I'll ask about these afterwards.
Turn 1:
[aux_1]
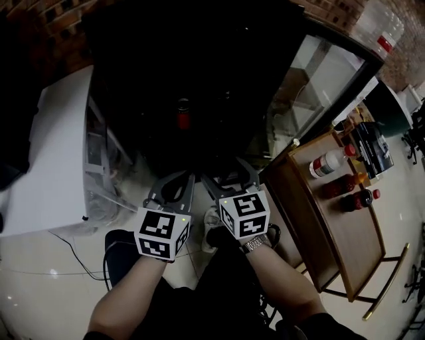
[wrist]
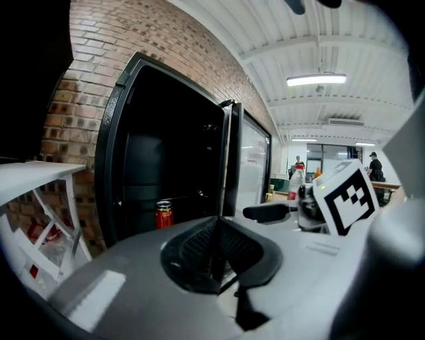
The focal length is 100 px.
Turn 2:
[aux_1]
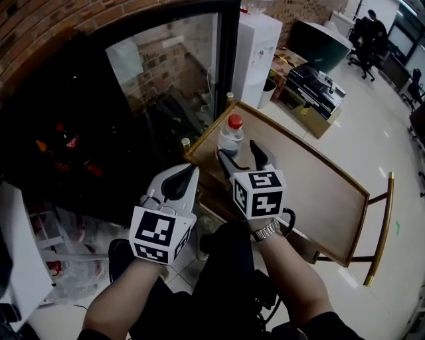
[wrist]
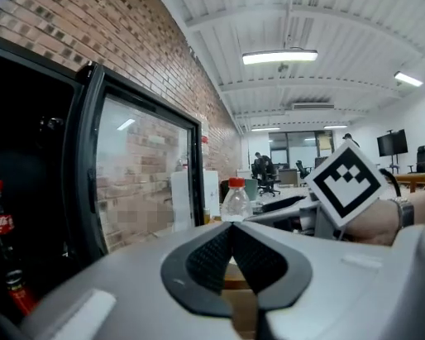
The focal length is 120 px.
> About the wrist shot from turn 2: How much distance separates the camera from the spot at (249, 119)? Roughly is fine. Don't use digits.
One hundred fifty-five inches.
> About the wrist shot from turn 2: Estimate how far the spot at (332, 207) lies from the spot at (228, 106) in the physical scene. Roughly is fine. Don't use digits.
One hundred thirty-six inches.
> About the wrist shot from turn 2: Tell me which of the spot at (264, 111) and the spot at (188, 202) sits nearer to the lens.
The spot at (188, 202).
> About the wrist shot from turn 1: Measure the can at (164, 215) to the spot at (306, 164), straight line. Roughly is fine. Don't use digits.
Two hundred five inches.
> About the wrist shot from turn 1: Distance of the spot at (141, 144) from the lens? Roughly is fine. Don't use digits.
Seventeen inches.
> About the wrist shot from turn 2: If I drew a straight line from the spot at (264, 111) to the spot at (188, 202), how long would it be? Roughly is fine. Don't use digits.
One hundred sixty-three inches.
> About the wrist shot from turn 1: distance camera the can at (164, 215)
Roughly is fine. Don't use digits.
Twelve inches.
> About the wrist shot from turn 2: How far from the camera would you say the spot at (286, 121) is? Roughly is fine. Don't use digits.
One hundred forty-five inches.
